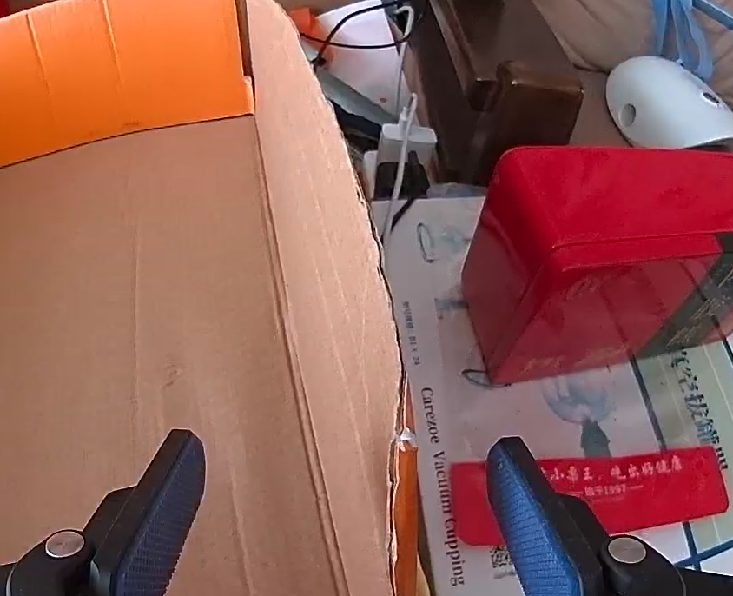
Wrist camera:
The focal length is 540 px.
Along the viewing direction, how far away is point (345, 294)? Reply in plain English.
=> It's roughly 14.7 centimetres from the lens.
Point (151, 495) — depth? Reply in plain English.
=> Roughly 8.8 centimetres from the viewpoint.
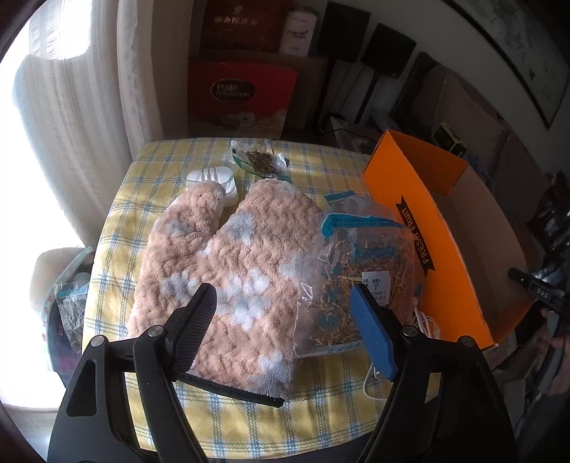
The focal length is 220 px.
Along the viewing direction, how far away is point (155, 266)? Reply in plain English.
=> It's roughly 15.7 centimetres from the lens.
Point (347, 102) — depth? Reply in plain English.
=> Roughly 92.3 centimetres from the viewpoint.
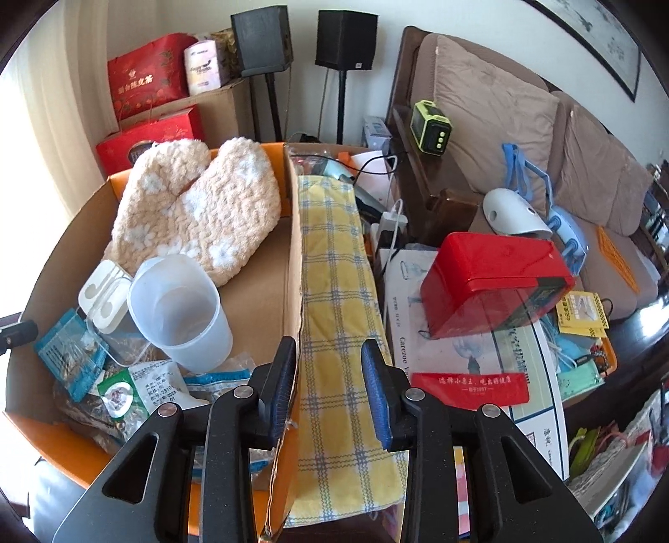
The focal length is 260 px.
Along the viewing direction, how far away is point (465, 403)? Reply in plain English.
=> It's roughly 24.1 centimetres from the lens.
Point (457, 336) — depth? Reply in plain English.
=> Roughly 30.2 centimetres from the viewpoint.
